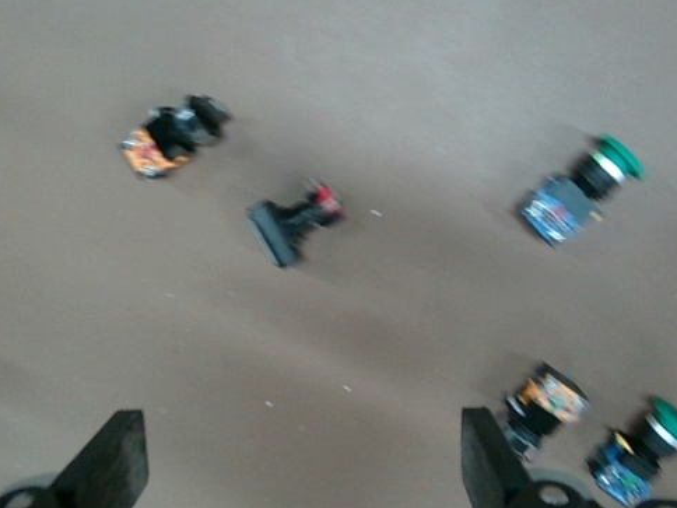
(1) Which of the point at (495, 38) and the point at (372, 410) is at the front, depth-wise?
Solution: the point at (495, 38)
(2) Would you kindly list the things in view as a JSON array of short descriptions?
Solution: ["black object with an orange patterned end", "dark object with a grey-blue bar and a red end", "blue and black object with a green round end at the upper right", "black object with an orange and pale patterned end", "blue and black object with a green round end at the lower right", "two dark gripper fingers", "greyish-brown surface"]
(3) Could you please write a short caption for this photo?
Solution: Five small, colourful objects lie scattered on a plain greyish-brown surface, seen from above by a robot's gripper camera.
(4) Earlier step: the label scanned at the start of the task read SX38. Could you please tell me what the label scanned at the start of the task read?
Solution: It read SX38.
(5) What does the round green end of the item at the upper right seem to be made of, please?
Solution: It looks like plastic, though the blur makes it hard to be certain.
